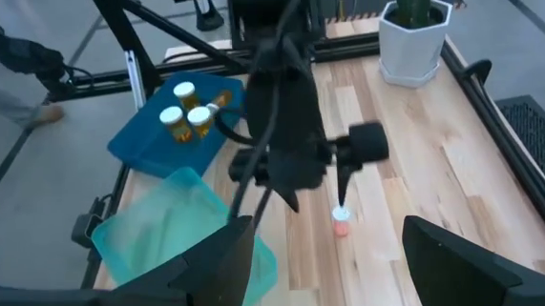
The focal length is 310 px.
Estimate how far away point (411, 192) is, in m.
0.540
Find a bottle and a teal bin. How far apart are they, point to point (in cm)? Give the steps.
Bottle: at (171, 116), depth ≈ 62.9 cm
Teal bin: at (179, 214), depth ≈ 56.6 cm
Gap in the image plane ≈ 19.5 cm
Depth gap = 62.9 - 56.6 = 6.3 cm
Straight-line distance = √(gap in the image plane² + depth gap²) = √(19.5² + 6.3²) = 20.5 cm
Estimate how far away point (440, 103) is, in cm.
66.3
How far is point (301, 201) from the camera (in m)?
0.556
